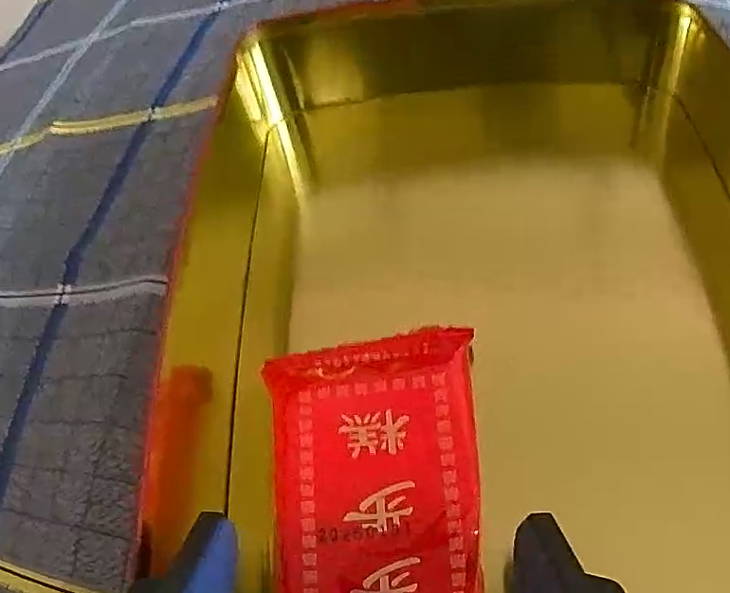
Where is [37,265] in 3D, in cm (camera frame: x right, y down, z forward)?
(-14.3, -1.7, 22.8)

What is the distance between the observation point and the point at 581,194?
0.195 meters

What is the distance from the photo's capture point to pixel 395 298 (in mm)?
184

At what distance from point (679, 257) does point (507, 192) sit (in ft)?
0.209

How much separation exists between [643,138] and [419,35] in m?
0.095

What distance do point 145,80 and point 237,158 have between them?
5.97 inches

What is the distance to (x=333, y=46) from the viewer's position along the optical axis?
21.3 cm

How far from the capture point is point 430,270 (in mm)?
188

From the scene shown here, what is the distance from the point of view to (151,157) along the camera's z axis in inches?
9.87

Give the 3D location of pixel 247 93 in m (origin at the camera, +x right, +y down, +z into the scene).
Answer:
(-0.042, -0.075, 0.201)

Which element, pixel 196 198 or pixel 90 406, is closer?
pixel 196 198

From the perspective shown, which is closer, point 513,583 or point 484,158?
point 513,583

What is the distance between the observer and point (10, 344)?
20.7 centimetres

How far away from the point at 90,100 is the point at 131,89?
0.028 metres

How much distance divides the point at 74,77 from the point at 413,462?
12.77 inches

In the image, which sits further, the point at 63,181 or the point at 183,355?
the point at 63,181

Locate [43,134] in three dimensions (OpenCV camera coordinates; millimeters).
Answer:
(-183, -99, 290)

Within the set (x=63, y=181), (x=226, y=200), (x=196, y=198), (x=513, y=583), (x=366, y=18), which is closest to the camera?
(x=513, y=583)

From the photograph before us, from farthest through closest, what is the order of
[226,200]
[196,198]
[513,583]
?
[226,200] → [196,198] → [513,583]

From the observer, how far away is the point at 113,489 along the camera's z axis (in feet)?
0.536

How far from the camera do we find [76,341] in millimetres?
200

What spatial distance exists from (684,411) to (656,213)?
0.074 metres

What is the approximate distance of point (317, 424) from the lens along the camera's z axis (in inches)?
5.85
